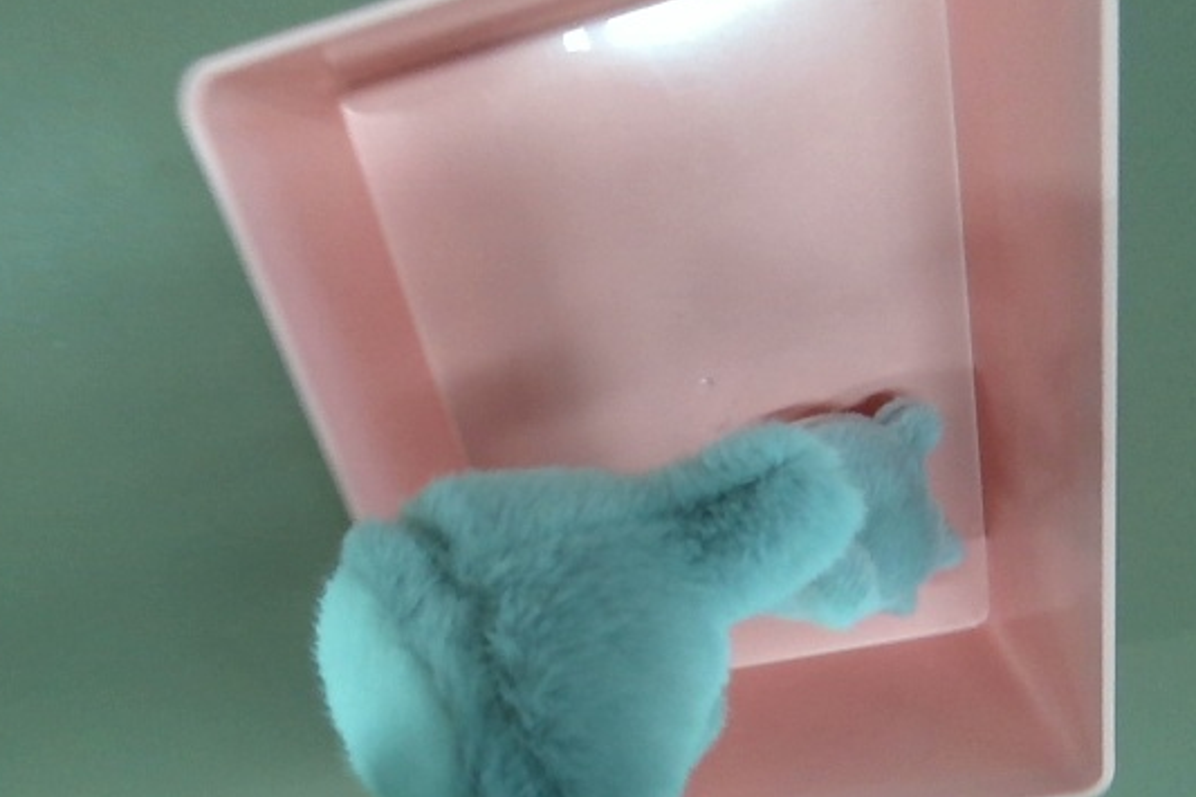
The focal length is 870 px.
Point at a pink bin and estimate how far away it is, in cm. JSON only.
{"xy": [1024, 387], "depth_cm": 31.2}
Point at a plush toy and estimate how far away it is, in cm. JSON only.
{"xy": [555, 679], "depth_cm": 12.2}
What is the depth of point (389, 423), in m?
0.324
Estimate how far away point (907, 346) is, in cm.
35.3
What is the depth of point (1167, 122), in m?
0.310
